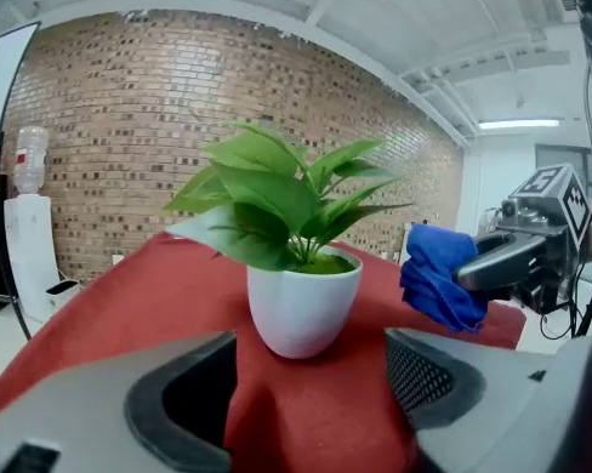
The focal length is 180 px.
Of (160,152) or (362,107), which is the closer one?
(160,152)

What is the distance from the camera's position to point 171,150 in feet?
4.215

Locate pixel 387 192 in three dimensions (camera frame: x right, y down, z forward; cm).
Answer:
(123.0, -61.0, 228.1)

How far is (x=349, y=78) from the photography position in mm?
1733

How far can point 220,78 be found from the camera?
4.205 ft

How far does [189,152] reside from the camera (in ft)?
4.407

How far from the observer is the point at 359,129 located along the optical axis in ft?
6.276

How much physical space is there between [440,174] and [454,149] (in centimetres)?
91.3

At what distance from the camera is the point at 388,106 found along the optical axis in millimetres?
2023

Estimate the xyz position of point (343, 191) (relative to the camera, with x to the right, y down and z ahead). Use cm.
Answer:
(53.0, -51.4, 198.5)

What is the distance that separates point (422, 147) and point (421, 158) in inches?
7.78

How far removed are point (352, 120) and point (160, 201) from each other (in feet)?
6.838

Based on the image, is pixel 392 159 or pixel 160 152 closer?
pixel 160 152

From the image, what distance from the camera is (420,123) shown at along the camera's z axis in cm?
234.1

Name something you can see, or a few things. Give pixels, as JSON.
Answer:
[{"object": "white flower pot", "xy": [305, 311]}, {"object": "blue cloth", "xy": [442, 274]}]

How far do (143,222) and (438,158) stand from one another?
4.320m

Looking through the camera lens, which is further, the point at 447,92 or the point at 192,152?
the point at 447,92

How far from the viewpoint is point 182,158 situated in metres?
1.331
